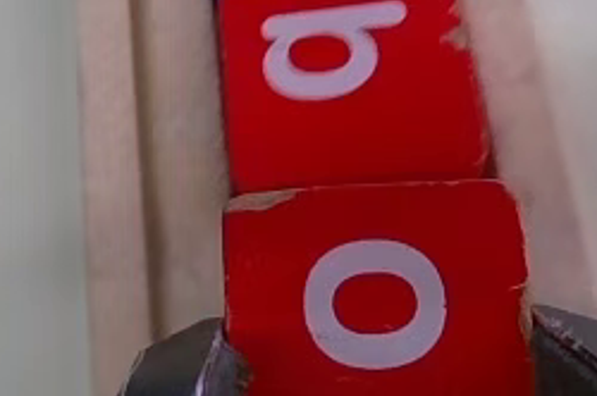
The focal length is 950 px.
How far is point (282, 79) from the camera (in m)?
0.124
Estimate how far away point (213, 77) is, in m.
0.129
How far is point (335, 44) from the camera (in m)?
0.126
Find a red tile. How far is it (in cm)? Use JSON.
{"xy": [378, 308], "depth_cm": 9.8}
